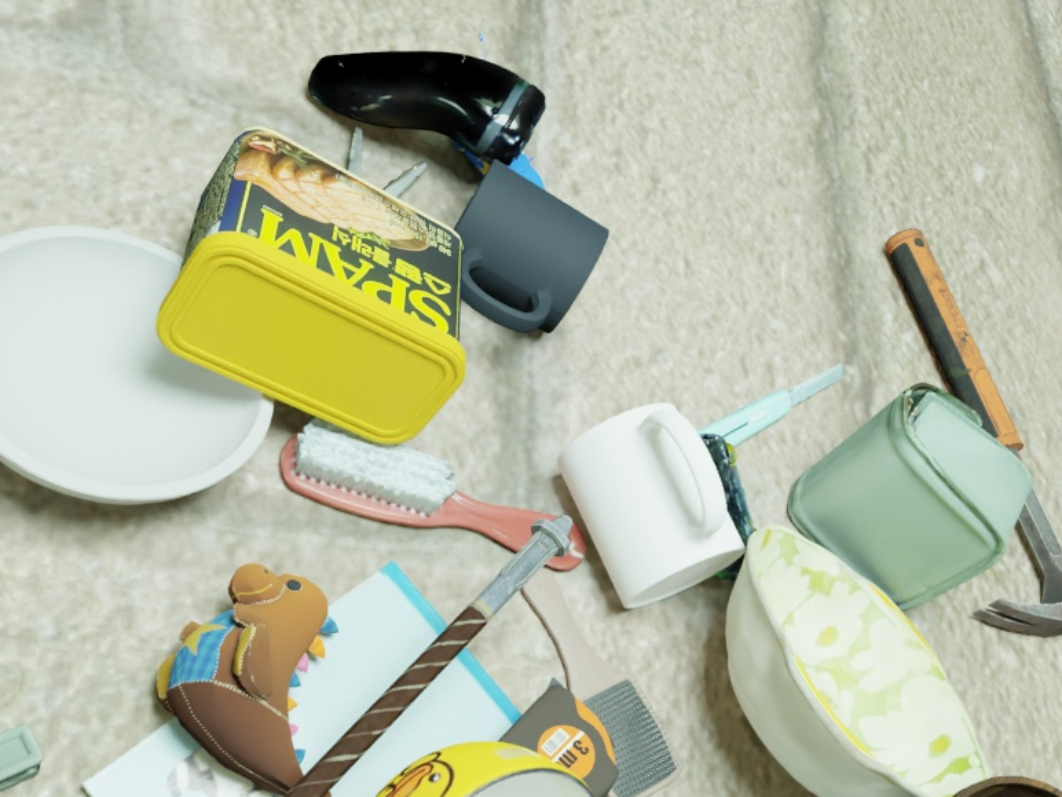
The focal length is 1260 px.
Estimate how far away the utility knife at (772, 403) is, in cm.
81.4
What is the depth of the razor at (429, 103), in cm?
74.8
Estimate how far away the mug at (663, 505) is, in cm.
68.3
